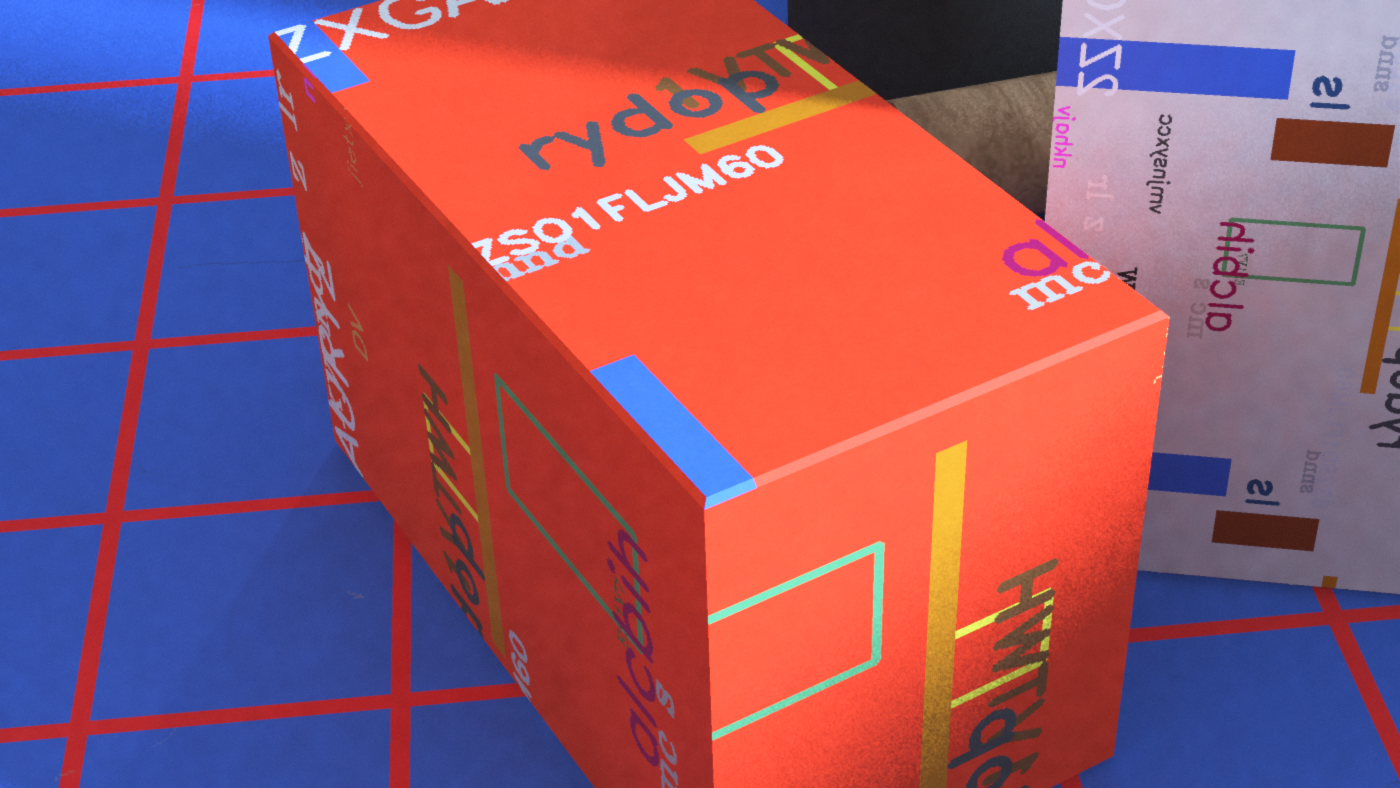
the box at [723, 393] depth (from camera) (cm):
25
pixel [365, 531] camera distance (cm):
35
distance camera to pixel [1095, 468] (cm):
27
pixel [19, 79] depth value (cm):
46
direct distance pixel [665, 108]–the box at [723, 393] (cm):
6
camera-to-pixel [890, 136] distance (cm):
29
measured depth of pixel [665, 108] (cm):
30
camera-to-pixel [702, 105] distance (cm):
30
